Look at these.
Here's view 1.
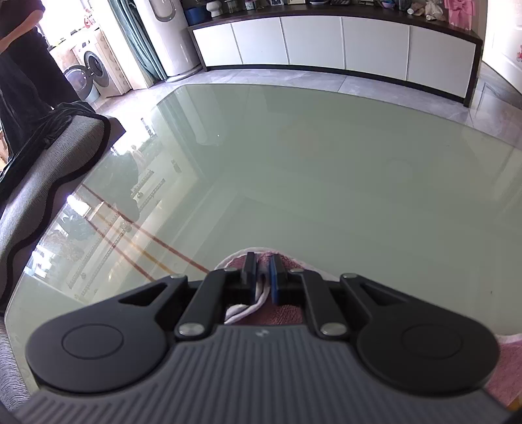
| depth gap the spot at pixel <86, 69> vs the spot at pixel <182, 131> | 148.0 centimeters. |
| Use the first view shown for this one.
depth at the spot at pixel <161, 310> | 6.1 centimeters. |
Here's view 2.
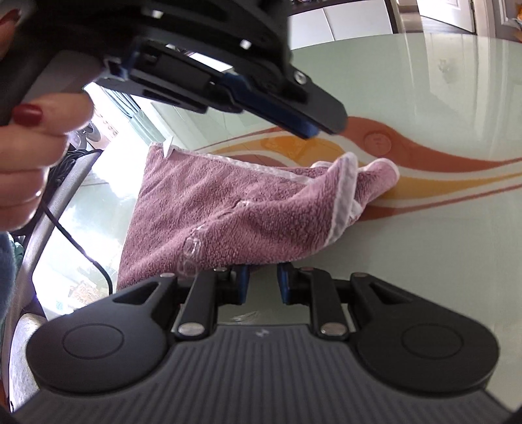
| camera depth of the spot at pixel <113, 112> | 217.9 centimeters. |
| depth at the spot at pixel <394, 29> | 99.6 centimeters. |
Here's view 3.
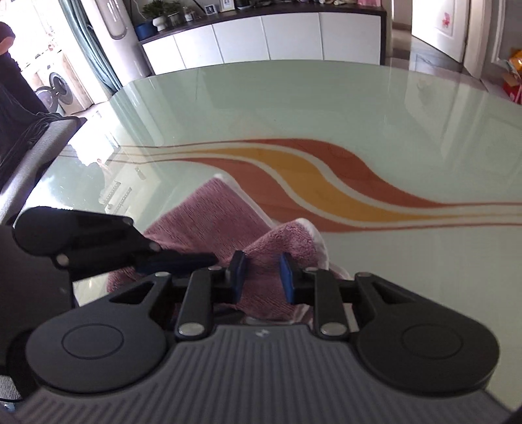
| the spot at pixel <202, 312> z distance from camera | 6.5 centimeters. |
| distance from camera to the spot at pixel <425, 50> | 153.2 centimeters. |
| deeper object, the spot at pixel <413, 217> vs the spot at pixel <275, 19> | The spot at pixel <275, 19>. |
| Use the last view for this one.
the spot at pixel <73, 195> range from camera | 35.8 centimeters. |
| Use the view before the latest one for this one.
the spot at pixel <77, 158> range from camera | 110.0 centimeters. |
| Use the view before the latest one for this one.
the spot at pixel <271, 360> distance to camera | 4.7 centimeters. |
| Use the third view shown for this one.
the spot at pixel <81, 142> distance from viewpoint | 49.2 centimeters. |
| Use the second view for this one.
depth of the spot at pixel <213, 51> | 8.6 centimeters. |
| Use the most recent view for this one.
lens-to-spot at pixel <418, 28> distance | 158.8 centimeters. |
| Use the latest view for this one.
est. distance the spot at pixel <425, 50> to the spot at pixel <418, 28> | 37.9 centimeters. |
